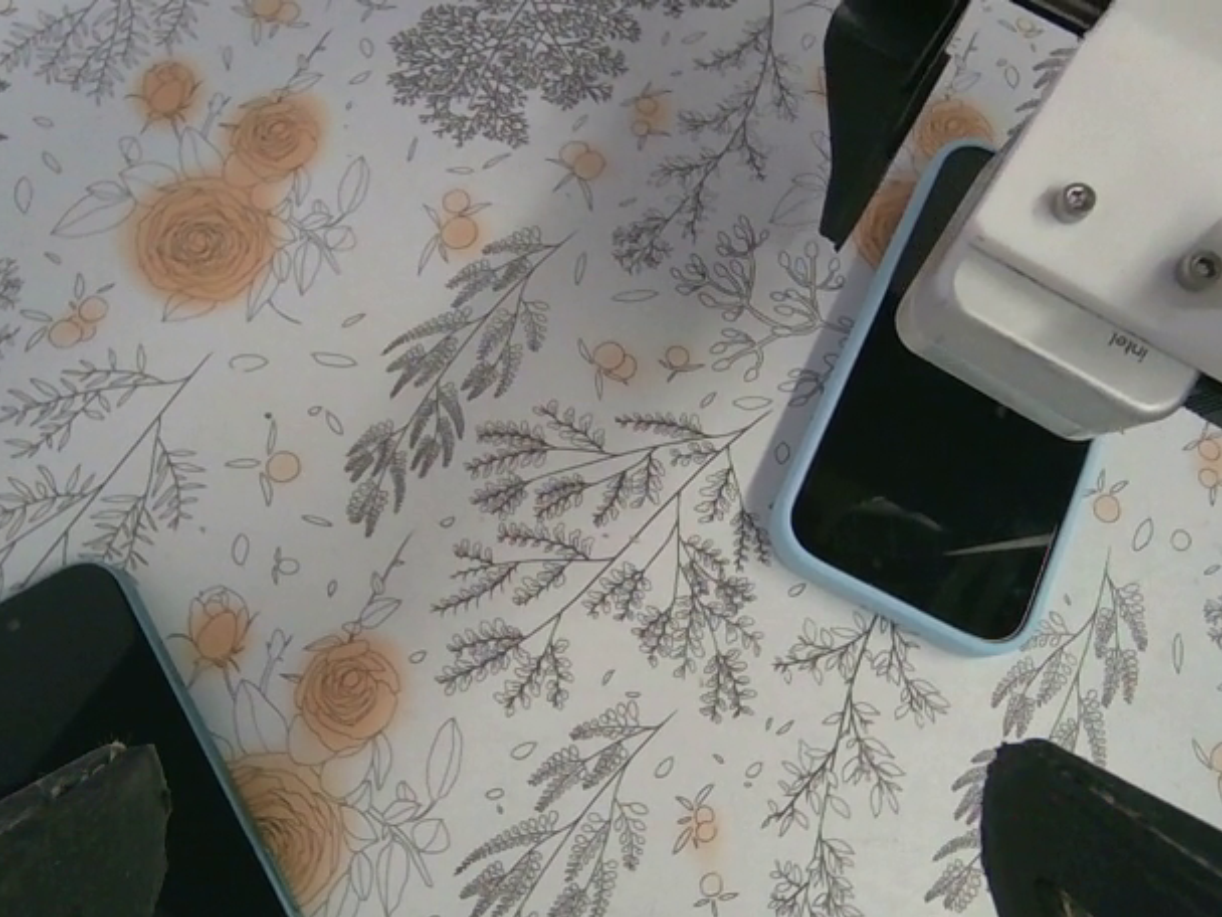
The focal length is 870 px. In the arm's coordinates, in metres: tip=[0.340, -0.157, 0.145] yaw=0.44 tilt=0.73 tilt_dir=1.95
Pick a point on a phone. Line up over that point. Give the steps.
Phone: pixel (925, 497)
Spot straight below the gripper: (544, 767)
Offset right in the picture: about 0.105 m
Offset up in the picture: about 0.071 m
Picture right, in the arm's axes = (cos(yaw), sin(yaw)) = (cos(0.44), sin(0.44)) = (0.905, 0.426)
Picture up, in the arm's axes = (-sin(yaw), cos(yaw)) = (-0.426, 0.905)
Move = offset right * picture right + offset up * picture up = 0.105 * (0.905, 0.426) + 0.071 * (-0.426, 0.905) = (0.065, 0.109) m
New position = tip + move = (0.340, -0.157) + (0.065, 0.109) = (0.405, -0.048) m
Length of the move = sqrt(0.065^2 + 0.109^2) = 0.127 m
Lined up to begin with (within 0.02 m)? 0.127 >= 0.02, so no
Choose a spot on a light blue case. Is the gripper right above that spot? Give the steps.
Light blue case: pixel (837, 582)
Spot straight below the gripper: (544, 767)
Offset right in the picture: about 0.079 m
Offset up in the picture: about 0.048 m
Picture right, in the arm's axes = (cos(yaw), sin(yaw)) = (cos(0.44), sin(0.44)) = (0.905, 0.426)
Picture up, in the arm's axes = (-sin(yaw), cos(yaw)) = (-0.426, 0.905)
Move = offset right * picture right + offset up * picture up = 0.079 * (0.905, 0.426) + 0.048 * (-0.426, 0.905) = (0.051, 0.077) m
New position = tip + move = (0.340, -0.157) + (0.051, 0.077) = (0.391, -0.080) m
Length of the move = sqrt(0.051^2 + 0.077^2) = 0.092 m
Lined up (within 0.02 m)? 0.092 >= 0.02, so no
